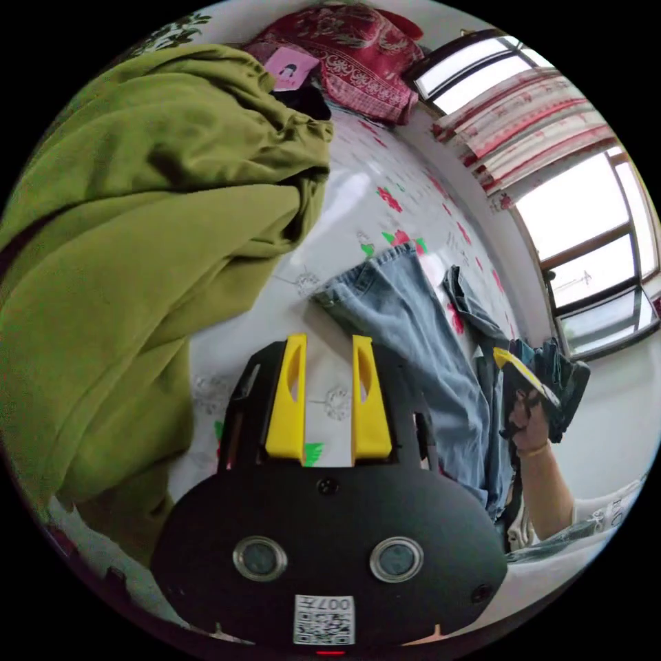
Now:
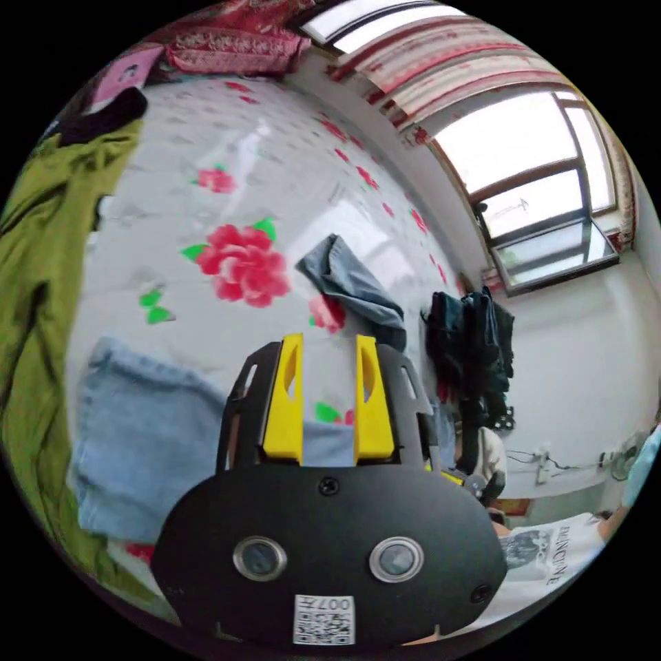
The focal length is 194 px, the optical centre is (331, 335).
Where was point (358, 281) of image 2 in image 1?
[473, 304]
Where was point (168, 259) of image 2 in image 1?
[373, 233]
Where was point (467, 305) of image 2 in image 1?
[537, 354]
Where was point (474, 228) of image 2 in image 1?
[542, 296]
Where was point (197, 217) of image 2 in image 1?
[385, 217]
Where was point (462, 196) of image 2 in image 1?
[535, 263]
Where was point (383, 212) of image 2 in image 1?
[476, 264]
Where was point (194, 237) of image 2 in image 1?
[386, 229]
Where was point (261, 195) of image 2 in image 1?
[414, 223]
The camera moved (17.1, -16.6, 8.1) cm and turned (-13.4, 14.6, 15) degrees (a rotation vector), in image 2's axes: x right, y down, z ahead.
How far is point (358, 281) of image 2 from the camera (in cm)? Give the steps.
In image 1: (473, 304)
Lens distortion: too large to triangulate
Depth: about 42.4 cm
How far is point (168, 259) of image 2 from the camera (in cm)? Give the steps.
In image 1: (373, 233)
Lens distortion: too large to triangulate
Depth: about 20.6 cm
